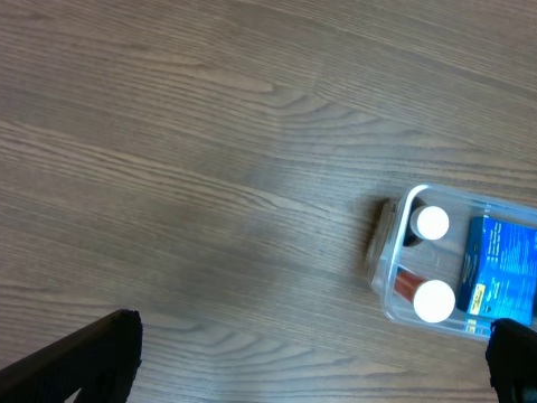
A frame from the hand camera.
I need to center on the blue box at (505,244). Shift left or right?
Right.

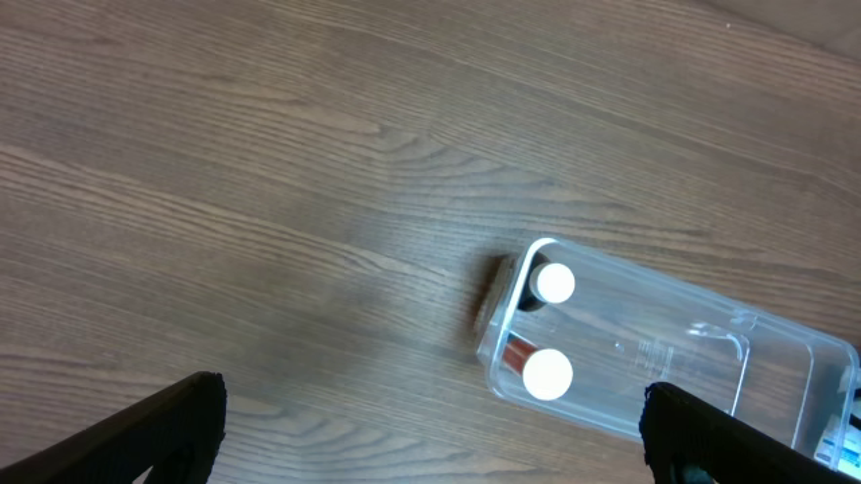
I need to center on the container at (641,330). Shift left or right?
Right.

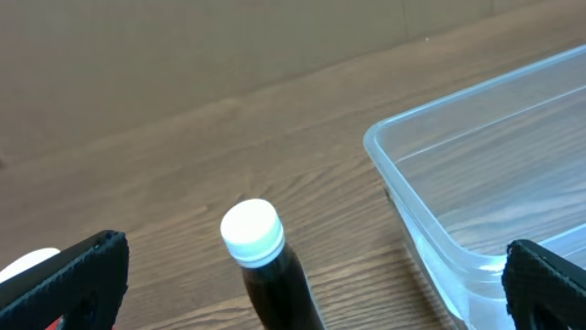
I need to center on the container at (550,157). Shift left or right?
Right.

